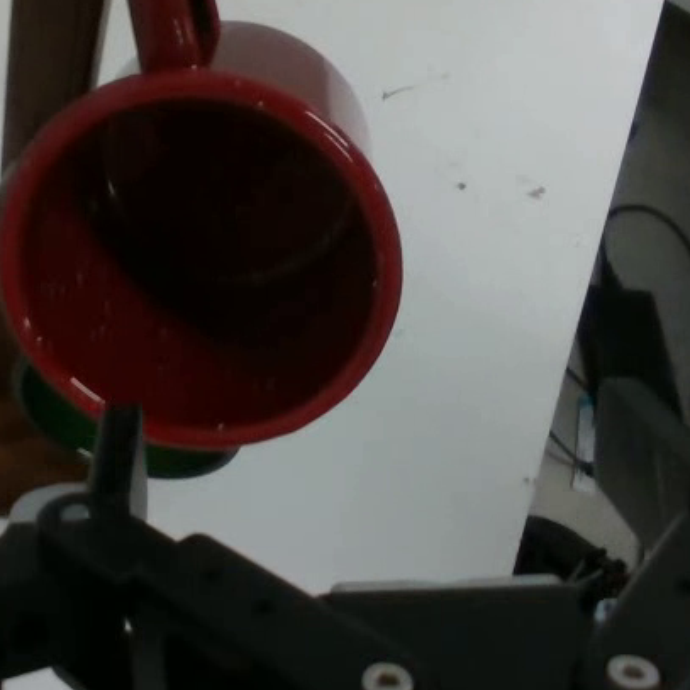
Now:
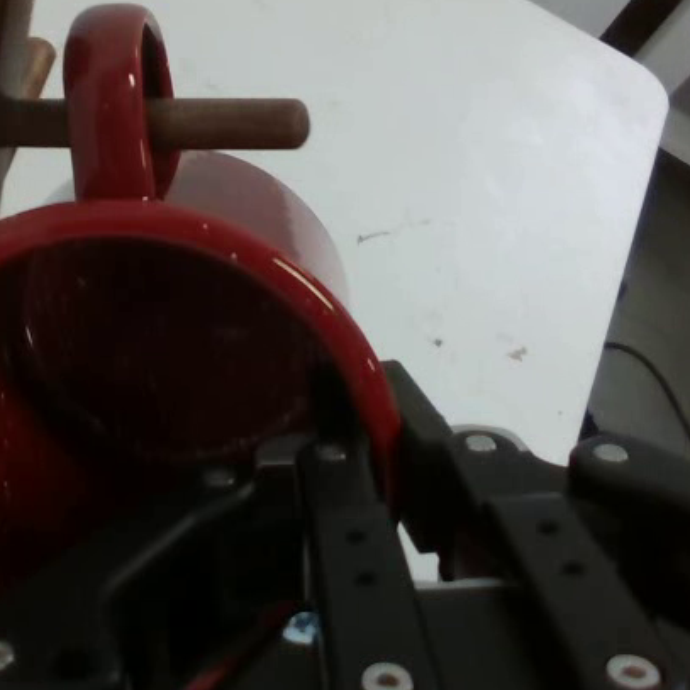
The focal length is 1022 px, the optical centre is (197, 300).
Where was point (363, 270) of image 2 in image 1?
[392, 126]
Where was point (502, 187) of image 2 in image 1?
[518, 40]
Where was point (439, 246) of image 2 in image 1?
[462, 100]
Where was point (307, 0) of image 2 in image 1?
out of view
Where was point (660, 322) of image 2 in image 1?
[678, 179]
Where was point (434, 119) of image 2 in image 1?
out of view
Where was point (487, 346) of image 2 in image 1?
[510, 188]
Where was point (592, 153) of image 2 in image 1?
[603, 3]
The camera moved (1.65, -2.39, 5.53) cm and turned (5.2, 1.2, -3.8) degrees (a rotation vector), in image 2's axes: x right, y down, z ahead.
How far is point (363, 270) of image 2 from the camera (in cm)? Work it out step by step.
In image 1: (392, 126)
Lens distortion: small
Corrected for the turn = (392, 126) rotated by (-5.2, -1.2, 3.8) degrees = (376, 233)
Disparity in y = 233 - 270 = -37 px
Pixels from centre = 233 - 300 = -67 px
Depth = (focal length · move down - pixels from centre · move ahead) / disparity = (1022 · (-2.39) - (-67) · 5.53) / (-37) = (-2442.58 - (-370.51)) / (-37) = -2072.07 / (-37) = 56.0 cm
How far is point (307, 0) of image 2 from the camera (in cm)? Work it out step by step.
In image 1: out of view, so can't triangulate
Estimated depth ≈ 65.9 cm
